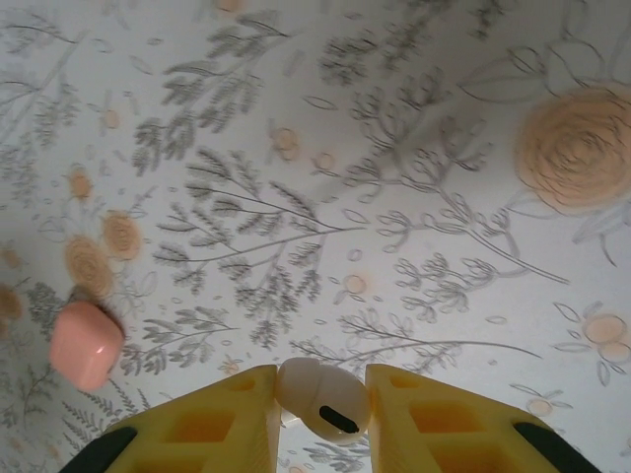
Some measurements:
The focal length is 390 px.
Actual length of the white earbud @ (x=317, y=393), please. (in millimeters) 21 millimeters end to end.
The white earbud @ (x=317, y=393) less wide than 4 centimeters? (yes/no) yes
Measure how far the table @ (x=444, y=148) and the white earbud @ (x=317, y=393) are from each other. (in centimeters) About 9.9 centimeters, straight-line.
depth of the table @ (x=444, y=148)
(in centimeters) 14.0 centimeters, roughly.
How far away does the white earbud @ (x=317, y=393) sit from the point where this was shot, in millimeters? 82 millimeters.
